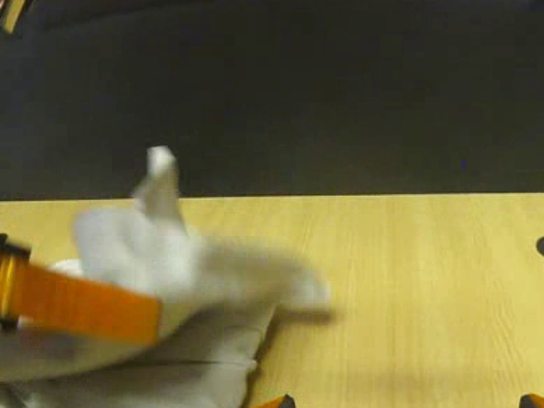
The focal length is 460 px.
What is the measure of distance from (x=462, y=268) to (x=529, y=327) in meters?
0.12

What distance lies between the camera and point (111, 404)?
0.961ft

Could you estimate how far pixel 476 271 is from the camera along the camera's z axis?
45.0cm

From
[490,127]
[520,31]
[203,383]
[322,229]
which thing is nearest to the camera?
[203,383]

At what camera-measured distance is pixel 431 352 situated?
1.195 feet

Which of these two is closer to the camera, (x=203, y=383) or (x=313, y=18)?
(x=203, y=383)

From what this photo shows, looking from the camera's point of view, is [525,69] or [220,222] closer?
[525,69]

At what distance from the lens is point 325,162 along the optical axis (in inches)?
23.71

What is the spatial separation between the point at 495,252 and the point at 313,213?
0.838 ft

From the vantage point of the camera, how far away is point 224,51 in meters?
0.52

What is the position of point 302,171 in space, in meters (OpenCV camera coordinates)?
(0.042, -0.051, 0.623)

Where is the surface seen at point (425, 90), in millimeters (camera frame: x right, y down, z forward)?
(174, -154, 488)

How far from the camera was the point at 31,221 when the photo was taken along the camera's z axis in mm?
745

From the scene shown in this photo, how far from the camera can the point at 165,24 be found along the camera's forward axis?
506 mm

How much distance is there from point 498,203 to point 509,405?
36.1 centimetres

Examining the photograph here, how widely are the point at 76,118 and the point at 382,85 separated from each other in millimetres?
463

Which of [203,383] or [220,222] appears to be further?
[220,222]

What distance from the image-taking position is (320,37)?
474 mm

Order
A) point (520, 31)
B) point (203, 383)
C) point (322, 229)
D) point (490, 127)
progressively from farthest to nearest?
point (322, 229)
point (490, 127)
point (520, 31)
point (203, 383)

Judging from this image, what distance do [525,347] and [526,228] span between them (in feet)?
0.72

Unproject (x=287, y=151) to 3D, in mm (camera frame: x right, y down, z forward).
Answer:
(19, -79, 603)

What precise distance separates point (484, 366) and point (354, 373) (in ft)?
0.38

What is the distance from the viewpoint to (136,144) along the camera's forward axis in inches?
25.88
